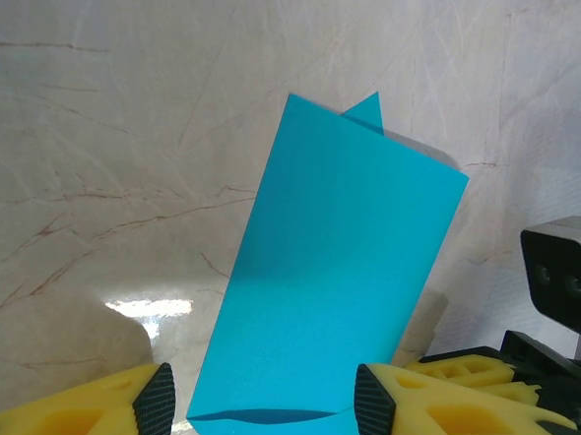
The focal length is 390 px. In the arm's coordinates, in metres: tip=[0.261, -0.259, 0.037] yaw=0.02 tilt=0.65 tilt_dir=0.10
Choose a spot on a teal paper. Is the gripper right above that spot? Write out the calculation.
Teal paper: at (355, 209)
Where the gripper would land: (219, 341)
Gap right in the image: about 0.050 m
Gap up in the image: about 0.029 m
Image right, in the arm's axes = (cos(yaw), sin(yaw)) = (cos(0.02), sin(0.02)) = (1.000, 0.020)
Image up, in the arm's axes = (-sin(yaw), cos(yaw)) = (-0.020, 1.000)
Move = gap right * image right + gap up * image up = 0.050 * (1.000, 0.020) + 0.029 * (-0.020, 1.000) = (0.049, 0.030) m
Goal = tip + move = (0.261, -0.259) + (0.049, 0.030) = (0.310, -0.229) m
Distance to move = sqrt(0.049^2 + 0.030^2) = 0.057 m
Lined up (within 0.02 m)? 0.057 >= 0.02, so no
